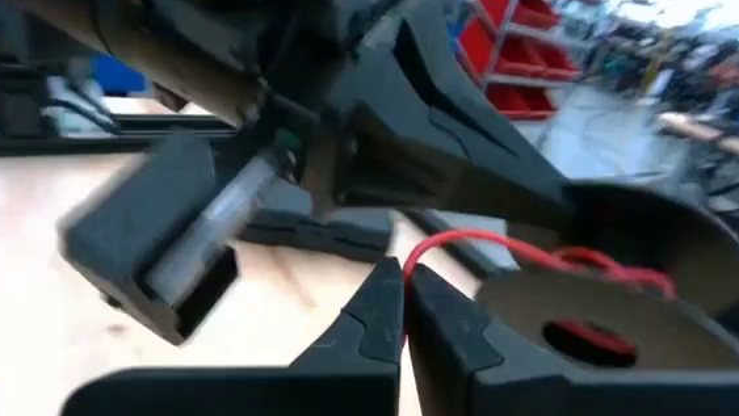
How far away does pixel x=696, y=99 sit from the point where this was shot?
Roughly 430.8 centimetres
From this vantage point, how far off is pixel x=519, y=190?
Roughly 13.0 centimetres
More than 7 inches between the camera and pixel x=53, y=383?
Yes
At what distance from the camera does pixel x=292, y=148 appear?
Roughly 12.5 centimetres
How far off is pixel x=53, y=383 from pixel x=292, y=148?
Roughly 23.4 centimetres
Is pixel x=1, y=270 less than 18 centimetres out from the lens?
No
